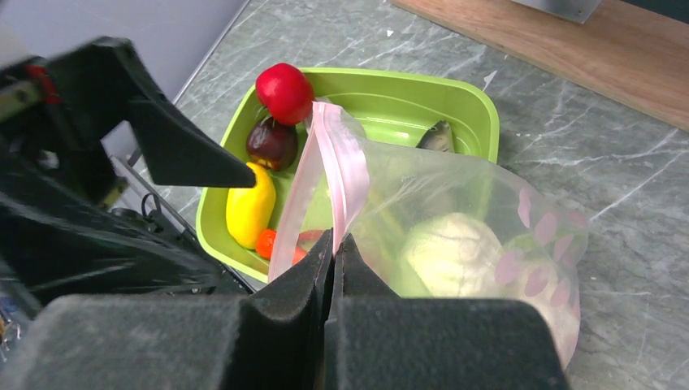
The spot at (79, 199) has a depth from the camera of 15.6 cm.
Of the spot at (84, 239) and the spot at (233, 137), the camera is closer to the spot at (84, 239).
Relative to the camera, the spot at (88, 52) sits at a depth of 19.8 cm.
